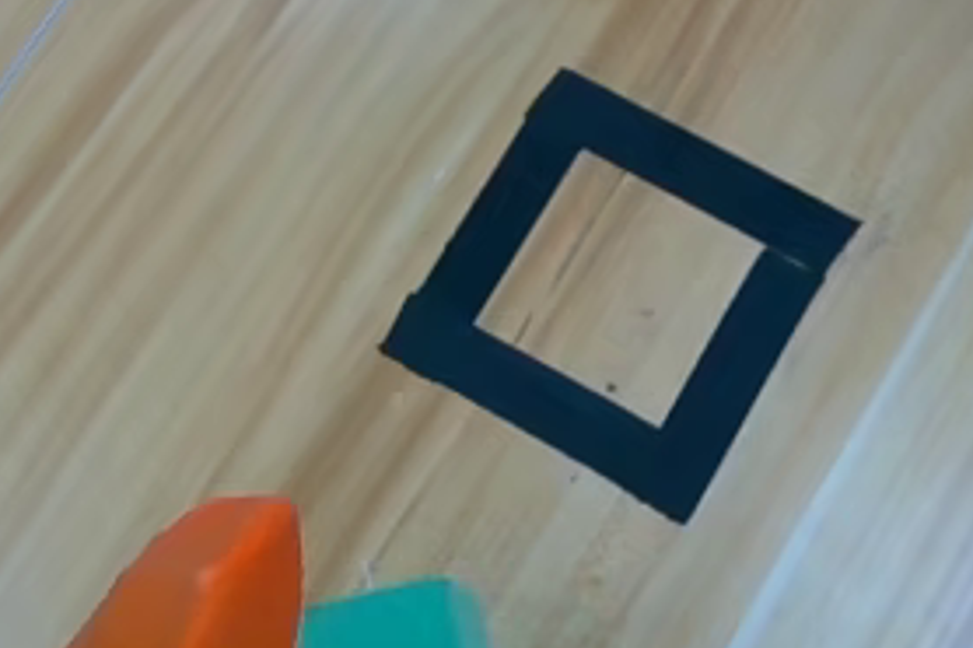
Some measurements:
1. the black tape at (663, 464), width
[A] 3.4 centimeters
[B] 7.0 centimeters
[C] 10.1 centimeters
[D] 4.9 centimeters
[C] 10.1 centimeters
